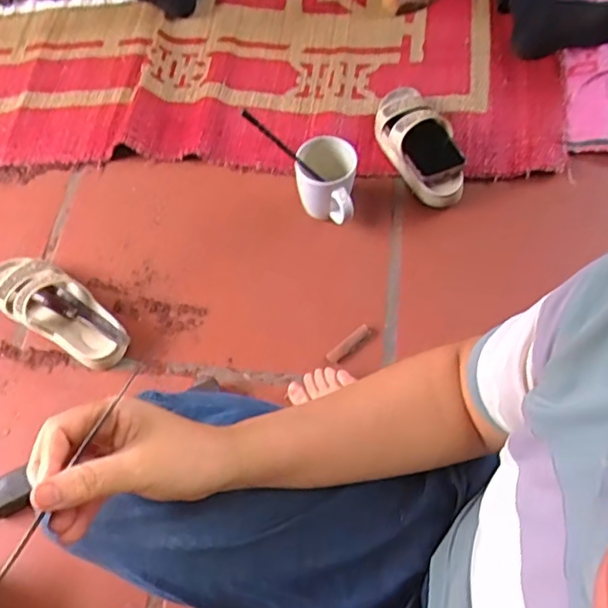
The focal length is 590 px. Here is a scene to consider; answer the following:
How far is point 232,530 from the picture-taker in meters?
0.41

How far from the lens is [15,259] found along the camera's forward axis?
840mm

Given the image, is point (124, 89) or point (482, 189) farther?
point (124, 89)

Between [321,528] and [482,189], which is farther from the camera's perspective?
[482,189]

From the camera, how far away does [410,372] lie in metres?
0.44

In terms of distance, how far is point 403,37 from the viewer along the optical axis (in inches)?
41.55

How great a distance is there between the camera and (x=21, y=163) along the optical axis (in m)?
0.95

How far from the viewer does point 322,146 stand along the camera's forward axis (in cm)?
81.3

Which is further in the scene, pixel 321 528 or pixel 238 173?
pixel 238 173

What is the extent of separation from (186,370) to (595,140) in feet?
2.32

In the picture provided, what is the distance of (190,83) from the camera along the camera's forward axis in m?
1.02

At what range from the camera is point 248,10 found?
1063 millimetres

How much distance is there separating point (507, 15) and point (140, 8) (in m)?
0.66

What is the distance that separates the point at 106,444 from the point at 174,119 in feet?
2.44

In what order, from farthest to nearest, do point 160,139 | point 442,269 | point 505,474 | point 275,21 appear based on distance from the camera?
point 275,21 > point 160,139 > point 442,269 > point 505,474

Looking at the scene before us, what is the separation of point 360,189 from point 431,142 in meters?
0.13

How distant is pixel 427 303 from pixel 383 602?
0.48 meters

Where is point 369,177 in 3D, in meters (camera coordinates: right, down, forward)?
(0.103, -0.199, 0.919)

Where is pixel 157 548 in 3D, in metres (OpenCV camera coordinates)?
(-0.100, 0.166, 0.399)

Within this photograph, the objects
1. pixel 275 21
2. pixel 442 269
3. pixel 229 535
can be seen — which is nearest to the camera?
pixel 229 535

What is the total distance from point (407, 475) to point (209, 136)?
0.70 m

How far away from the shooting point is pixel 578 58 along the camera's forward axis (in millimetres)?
972

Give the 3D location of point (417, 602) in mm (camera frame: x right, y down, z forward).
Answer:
(86, 227, 446)
